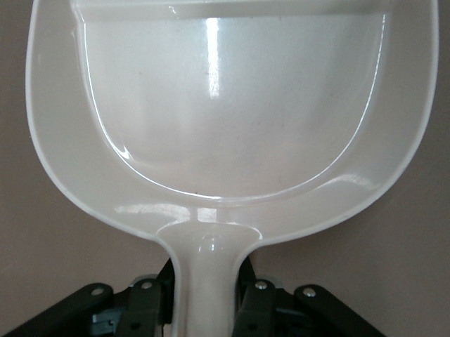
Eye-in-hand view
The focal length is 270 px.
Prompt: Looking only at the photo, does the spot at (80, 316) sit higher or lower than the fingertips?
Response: Lower.

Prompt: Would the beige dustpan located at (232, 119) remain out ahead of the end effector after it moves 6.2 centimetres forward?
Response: No.

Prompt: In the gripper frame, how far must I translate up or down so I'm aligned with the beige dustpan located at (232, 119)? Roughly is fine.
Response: Up 10 centimetres.

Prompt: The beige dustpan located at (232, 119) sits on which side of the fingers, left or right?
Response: Right.

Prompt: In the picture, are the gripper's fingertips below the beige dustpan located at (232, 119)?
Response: Yes.

